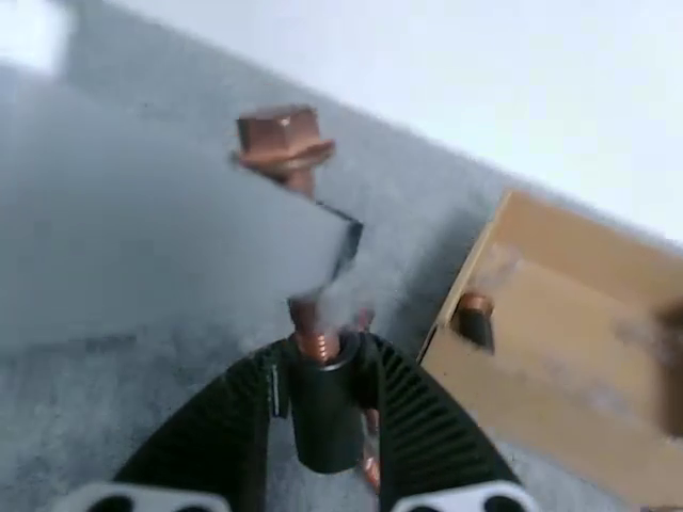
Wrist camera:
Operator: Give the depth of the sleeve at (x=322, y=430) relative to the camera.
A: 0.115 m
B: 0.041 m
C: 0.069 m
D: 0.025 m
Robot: A
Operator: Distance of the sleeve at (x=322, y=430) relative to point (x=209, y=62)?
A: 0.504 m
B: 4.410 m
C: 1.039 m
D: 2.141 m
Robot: A
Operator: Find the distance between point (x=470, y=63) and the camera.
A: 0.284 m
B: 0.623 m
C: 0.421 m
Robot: C
